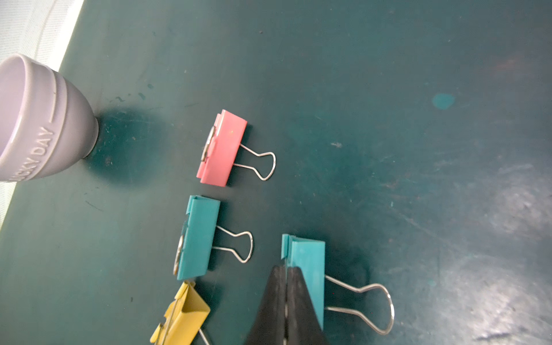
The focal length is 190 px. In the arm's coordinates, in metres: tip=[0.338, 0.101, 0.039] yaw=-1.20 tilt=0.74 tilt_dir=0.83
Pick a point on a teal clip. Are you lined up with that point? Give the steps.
Teal clip: at (308, 262)
Where the gripper would land if lowered vertically: (300, 262)
Error right in the picture ≈ 0.014 m
Error up in the picture ≈ 0.008 m
Picture right, in the arm's axes = (cos(yaw), sin(yaw)) = (cos(-1.20), sin(-1.20)) = (0.362, -0.932)
Picture up, in the arm's axes = (-sin(yaw), cos(yaw)) = (0.932, 0.362)
Move = error right * picture right + error up * picture up = 0.014 * (0.362, -0.932) + 0.008 * (0.932, 0.362) = (0.013, -0.010) m
Goal = tip + move = (0.338, 0.101) + (0.013, -0.010) = (0.351, 0.091) m
Length of the move = sqrt(0.013^2 + (-0.010)^2) = 0.016 m
Lined up (within 0.02 m)? 0.016 < 0.02, so yes
